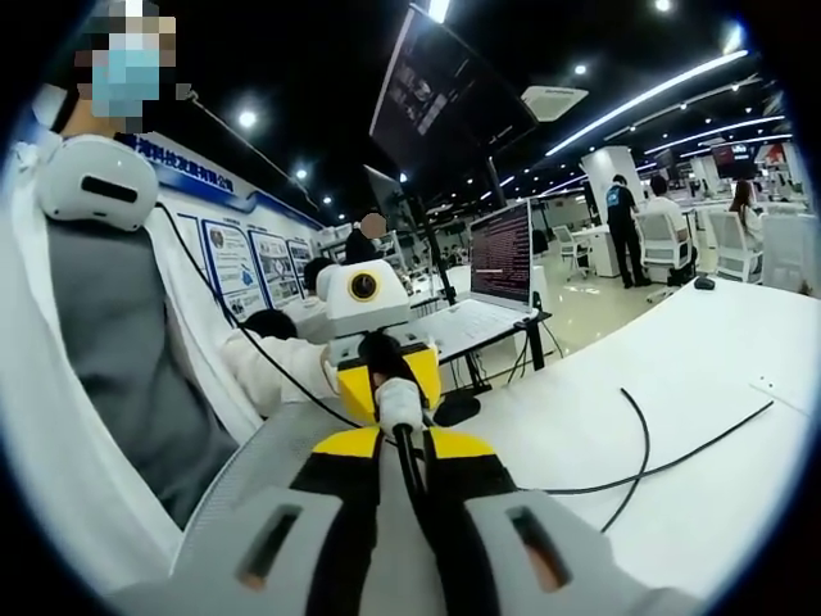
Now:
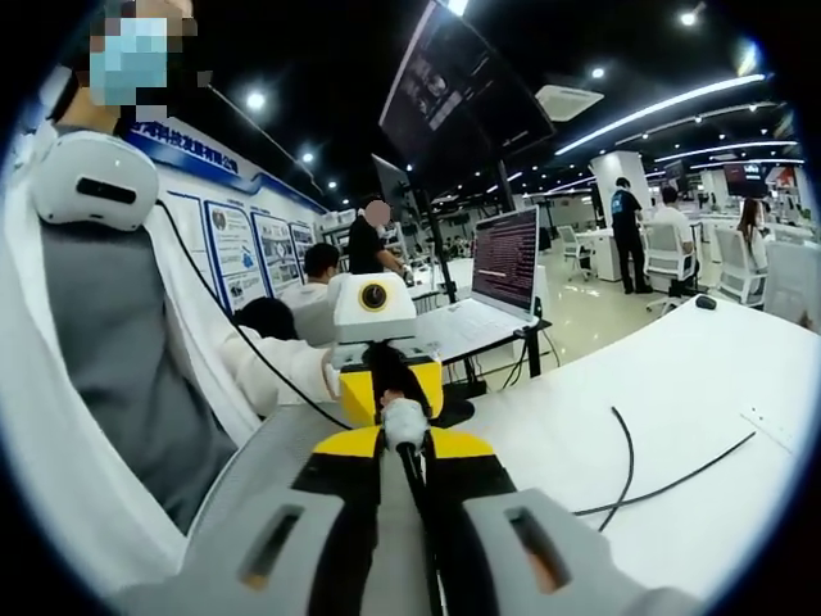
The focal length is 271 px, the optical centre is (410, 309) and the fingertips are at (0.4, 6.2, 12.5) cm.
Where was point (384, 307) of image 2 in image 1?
[374, 296]
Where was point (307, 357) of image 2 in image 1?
[306, 354]
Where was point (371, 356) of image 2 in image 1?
[366, 347]
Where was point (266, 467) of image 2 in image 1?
[266, 466]
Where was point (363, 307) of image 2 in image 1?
[354, 298]
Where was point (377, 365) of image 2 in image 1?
[373, 357]
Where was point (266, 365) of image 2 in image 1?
[268, 361]
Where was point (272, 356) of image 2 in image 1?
[273, 353]
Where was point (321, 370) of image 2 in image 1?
[320, 366]
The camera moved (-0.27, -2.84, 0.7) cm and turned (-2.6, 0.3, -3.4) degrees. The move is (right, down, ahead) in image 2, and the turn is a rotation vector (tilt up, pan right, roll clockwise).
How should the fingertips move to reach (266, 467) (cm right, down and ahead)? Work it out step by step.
In image 1: (266, 466)
Lens distortion: too large to triangulate
Estimated depth ≈ 20.9 cm
Right of the camera ≈ -14.4 cm
Down from the camera ≈ 15.9 cm
From the fingertips = (right, down, depth) - fingertips = (-14.4, 15.9, 20.9) - (0.4, 6.2, 12.5) = (-14.8, 9.7, 8.4) cm
Between the fingers? no
